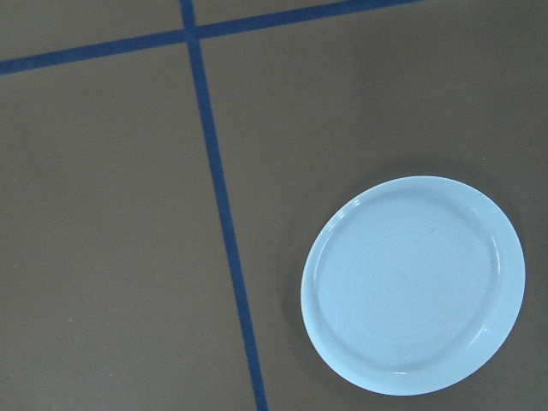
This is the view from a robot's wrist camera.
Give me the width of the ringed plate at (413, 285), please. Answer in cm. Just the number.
19.0
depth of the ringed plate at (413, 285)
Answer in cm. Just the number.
33.8
